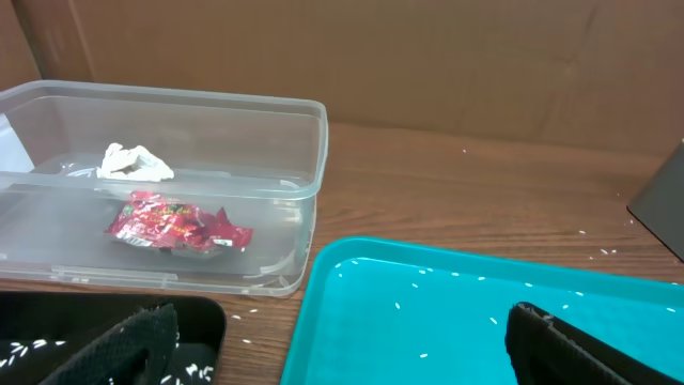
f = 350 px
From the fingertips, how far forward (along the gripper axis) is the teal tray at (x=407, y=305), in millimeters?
152

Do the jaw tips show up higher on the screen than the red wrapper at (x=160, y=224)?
no

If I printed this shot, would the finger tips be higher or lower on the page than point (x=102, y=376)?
higher

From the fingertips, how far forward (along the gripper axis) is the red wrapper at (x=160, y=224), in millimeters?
150

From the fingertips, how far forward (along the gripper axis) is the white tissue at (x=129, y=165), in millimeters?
270

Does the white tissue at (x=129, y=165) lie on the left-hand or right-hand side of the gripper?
left

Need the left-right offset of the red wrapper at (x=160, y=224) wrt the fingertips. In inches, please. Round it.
5 to the left

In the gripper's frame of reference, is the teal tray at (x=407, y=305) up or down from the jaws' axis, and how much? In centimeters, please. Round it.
14 down

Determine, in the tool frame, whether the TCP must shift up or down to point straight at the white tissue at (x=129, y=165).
down

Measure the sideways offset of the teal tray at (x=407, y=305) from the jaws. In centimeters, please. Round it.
5 to the right

